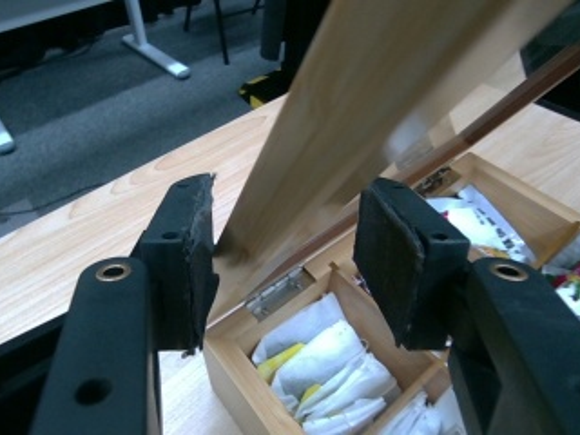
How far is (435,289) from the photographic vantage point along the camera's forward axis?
81 mm

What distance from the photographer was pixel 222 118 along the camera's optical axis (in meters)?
1.548

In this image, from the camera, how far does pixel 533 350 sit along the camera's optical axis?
0.185 feet

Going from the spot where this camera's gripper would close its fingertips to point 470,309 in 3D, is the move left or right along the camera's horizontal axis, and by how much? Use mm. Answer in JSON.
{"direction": "right", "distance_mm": 33}

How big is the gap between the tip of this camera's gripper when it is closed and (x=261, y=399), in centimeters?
9.5

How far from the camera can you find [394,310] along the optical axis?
90 millimetres

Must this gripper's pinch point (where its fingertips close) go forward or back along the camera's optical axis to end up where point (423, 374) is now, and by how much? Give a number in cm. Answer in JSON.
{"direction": "forward", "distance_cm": 6.9}

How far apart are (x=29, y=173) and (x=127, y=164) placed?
0.332 m

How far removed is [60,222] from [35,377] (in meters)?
0.302

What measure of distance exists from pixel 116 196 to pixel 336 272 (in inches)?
8.93

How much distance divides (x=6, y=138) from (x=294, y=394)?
158.8 centimetres

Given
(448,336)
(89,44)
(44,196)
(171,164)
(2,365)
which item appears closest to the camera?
(2,365)

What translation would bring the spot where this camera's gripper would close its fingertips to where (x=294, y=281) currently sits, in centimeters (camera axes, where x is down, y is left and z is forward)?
(3.2, -0.1, 9.8)

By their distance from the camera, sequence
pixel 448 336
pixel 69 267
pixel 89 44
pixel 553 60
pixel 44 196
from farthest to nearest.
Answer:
pixel 89 44 → pixel 44 196 → pixel 69 267 → pixel 553 60 → pixel 448 336

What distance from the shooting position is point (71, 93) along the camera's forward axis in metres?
1.619

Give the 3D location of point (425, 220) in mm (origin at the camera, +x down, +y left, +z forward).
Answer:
(1, -28, 85)

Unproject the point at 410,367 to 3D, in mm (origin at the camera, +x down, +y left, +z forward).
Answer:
(73, -58, 197)

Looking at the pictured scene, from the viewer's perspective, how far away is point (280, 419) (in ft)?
0.536

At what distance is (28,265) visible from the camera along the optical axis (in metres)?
0.289

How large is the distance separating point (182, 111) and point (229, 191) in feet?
4.389

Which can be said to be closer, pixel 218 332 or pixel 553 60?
pixel 218 332

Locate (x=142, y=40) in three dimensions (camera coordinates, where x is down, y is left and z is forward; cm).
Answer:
(-84.2, 70.5, 181.8)

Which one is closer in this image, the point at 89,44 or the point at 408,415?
the point at 408,415

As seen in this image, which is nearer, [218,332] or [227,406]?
[218,332]

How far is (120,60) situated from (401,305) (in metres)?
2.072

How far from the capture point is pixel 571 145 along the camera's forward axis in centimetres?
43.0

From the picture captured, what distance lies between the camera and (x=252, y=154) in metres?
0.392
